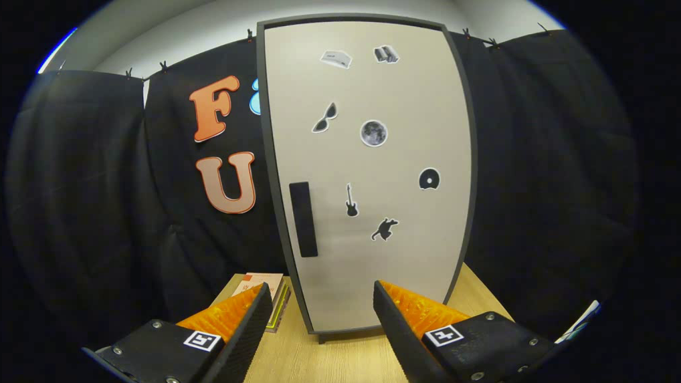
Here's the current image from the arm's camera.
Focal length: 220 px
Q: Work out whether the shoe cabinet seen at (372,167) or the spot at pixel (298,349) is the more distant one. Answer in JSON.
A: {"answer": "spot at pixel (298,349)"}
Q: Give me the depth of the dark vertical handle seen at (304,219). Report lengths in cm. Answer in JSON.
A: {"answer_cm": 36.5}
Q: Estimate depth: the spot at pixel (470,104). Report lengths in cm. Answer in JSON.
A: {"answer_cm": 33.4}
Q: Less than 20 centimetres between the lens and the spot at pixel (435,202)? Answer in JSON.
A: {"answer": false}
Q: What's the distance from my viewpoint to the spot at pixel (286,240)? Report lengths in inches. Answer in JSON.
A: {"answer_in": 14.7}
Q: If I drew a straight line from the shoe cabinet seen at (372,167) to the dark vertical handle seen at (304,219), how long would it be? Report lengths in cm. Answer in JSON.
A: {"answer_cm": 15.3}
